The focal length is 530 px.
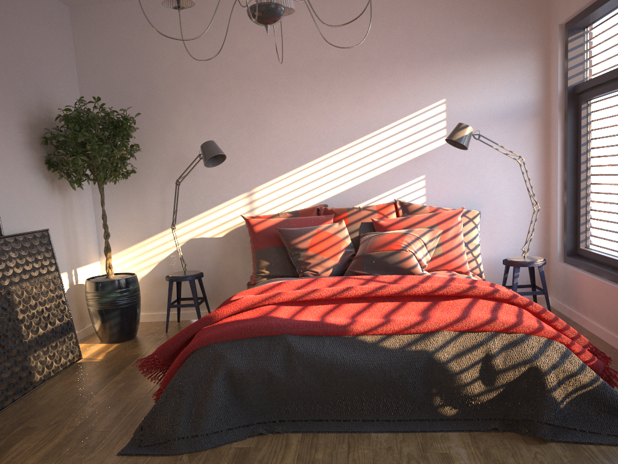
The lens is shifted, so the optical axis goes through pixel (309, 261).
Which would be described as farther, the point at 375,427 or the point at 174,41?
the point at 174,41

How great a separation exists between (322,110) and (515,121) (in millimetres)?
1674

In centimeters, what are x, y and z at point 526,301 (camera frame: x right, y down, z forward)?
(116, 21, 285)

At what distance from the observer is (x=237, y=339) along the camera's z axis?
2803 millimetres

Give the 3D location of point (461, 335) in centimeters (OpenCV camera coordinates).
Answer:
(77, 37, 269)

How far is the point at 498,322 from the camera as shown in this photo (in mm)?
2668

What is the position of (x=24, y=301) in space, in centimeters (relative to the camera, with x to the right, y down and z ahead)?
(-191, 27, 358)

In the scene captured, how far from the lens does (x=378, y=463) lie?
7.68 ft

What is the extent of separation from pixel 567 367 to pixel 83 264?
399 cm

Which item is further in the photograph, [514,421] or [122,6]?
[122,6]

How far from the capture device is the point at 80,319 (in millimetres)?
4704

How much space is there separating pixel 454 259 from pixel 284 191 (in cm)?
169

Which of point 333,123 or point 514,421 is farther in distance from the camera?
point 333,123

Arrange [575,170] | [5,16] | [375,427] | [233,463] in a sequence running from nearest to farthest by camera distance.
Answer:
[233,463], [375,427], [5,16], [575,170]

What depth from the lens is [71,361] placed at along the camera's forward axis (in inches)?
157

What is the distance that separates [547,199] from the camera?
15.4ft

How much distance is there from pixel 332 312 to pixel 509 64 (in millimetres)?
2995

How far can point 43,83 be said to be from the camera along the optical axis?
432 cm

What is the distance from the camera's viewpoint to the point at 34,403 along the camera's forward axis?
3.28 m

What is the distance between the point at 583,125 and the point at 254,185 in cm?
279

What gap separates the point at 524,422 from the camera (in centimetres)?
247

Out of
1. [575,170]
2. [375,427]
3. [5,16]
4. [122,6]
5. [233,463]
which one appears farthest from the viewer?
[122,6]

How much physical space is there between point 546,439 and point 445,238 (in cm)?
192
